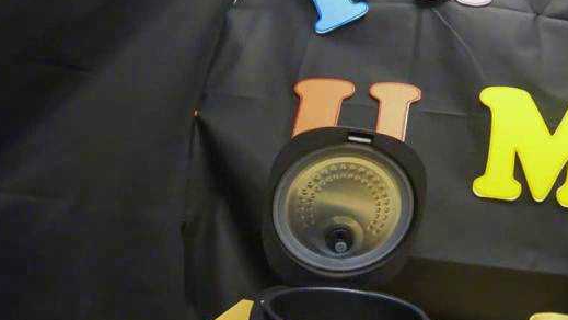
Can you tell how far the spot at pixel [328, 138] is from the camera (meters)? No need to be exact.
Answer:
0.42 m
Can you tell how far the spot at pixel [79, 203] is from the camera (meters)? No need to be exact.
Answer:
0.73 m
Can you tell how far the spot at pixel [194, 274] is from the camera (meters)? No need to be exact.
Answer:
0.86 m
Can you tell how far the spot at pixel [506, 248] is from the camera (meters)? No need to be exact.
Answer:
0.60 m
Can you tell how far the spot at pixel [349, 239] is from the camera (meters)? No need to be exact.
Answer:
0.46 m
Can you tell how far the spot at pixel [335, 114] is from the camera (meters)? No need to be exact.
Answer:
0.83 m
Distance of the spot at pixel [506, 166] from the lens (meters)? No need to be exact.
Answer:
0.63 m
